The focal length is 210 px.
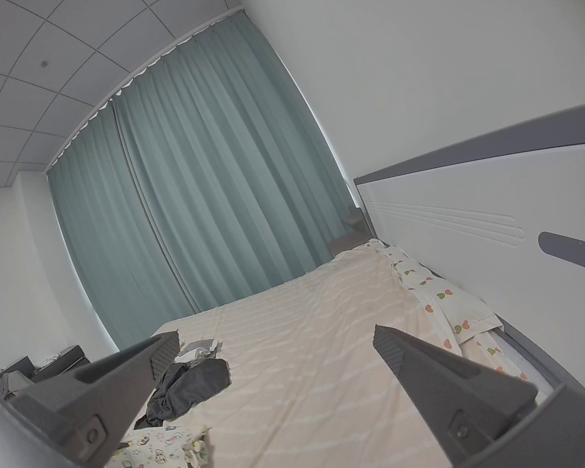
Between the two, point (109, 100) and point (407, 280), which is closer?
point (407, 280)

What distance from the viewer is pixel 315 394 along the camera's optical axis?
0.468 meters

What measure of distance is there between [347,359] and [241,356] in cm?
50.8

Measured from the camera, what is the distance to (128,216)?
1715 mm

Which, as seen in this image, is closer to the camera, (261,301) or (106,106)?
(261,301)

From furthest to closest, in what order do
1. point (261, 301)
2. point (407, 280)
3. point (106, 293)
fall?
1. point (106, 293)
2. point (261, 301)
3. point (407, 280)

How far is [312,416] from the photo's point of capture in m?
0.411

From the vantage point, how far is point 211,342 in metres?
0.934

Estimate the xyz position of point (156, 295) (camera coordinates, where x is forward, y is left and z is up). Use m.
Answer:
(1.831, 1.386, -0.646)

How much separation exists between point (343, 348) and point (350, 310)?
149 mm

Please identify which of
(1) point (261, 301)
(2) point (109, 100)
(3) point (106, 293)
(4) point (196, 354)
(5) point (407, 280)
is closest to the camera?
(5) point (407, 280)

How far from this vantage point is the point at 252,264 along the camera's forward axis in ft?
5.752

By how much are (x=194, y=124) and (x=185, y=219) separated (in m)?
0.860

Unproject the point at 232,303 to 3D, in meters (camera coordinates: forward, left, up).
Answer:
(1.513, 0.453, -0.540)

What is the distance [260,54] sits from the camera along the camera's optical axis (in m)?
1.486

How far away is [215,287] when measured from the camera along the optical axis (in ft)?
5.891

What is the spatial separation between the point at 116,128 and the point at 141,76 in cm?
63.1

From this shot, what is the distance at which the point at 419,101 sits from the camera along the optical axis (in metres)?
0.414

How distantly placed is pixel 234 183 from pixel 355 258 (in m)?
1.107

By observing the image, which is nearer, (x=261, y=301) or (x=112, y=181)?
(x=261, y=301)

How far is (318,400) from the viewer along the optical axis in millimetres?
445

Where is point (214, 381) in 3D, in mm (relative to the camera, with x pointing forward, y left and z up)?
(650, 282, -560)

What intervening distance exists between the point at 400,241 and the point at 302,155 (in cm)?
104.7
